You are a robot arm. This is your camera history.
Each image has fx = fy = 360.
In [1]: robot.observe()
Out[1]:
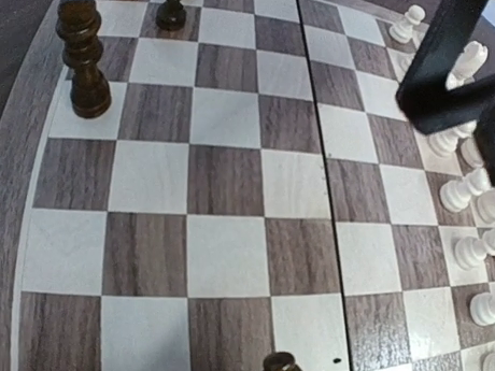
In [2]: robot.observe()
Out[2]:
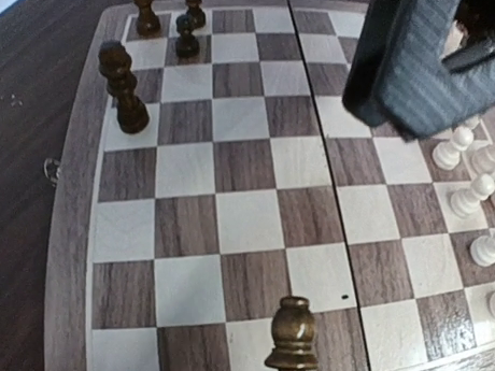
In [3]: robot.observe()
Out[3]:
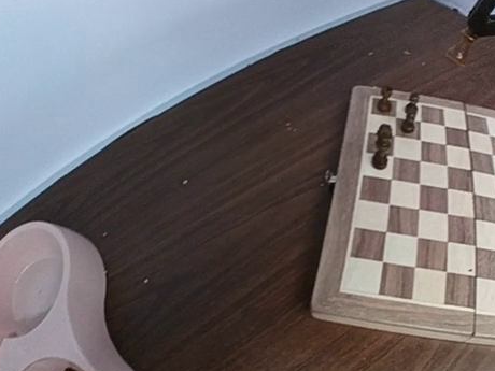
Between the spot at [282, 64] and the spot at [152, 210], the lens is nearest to the spot at [152, 210].
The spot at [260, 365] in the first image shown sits 113 mm from the camera.
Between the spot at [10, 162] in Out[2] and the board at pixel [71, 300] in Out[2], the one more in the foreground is the board at pixel [71, 300] in Out[2].
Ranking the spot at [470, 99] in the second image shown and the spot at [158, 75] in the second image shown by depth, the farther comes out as the spot at [158, 75] in the second image shown.
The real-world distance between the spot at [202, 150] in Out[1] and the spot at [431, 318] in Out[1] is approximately 121 mm.
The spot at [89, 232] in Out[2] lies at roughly 162 mm from the camera.
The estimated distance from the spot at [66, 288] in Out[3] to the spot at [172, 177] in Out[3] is 179 mm.
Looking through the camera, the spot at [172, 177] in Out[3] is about 423 mm away.
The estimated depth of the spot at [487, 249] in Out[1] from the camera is 138 mm.
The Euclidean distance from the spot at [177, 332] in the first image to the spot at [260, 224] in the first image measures 50 mm.
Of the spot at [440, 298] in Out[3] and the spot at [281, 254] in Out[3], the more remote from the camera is the spot at [281, 254] in Out[3].
